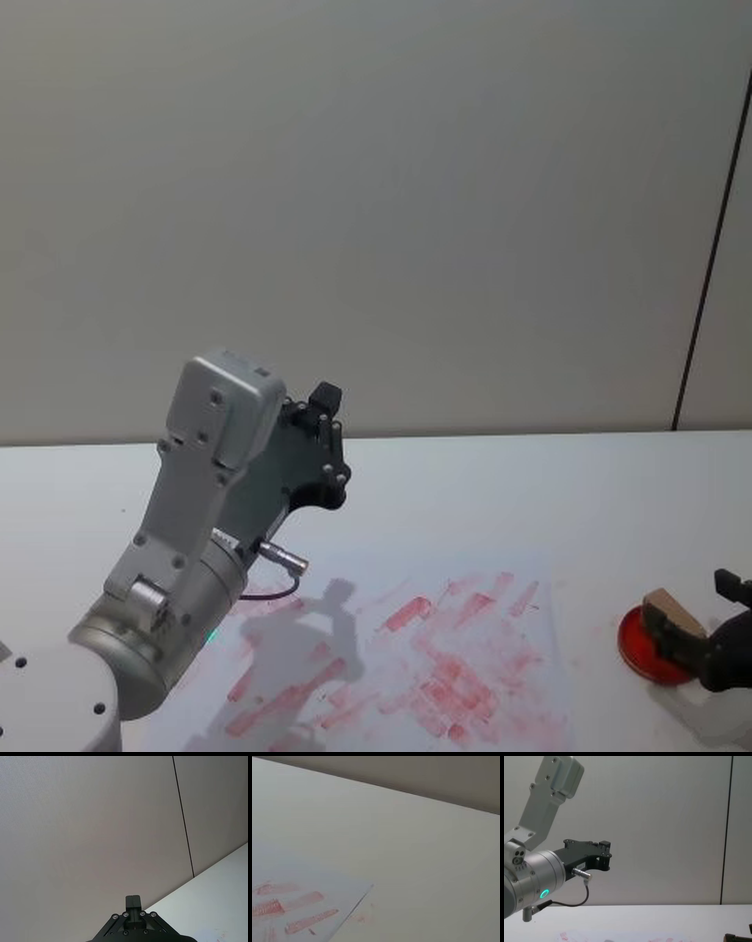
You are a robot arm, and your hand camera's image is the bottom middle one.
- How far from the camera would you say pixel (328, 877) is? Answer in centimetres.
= 30.8
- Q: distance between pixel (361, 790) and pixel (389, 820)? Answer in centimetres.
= 6.4
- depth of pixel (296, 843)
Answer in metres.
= 0.346
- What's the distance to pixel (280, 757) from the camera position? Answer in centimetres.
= 46.7
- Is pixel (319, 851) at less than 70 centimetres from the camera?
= Yes
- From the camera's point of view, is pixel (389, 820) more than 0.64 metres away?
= No
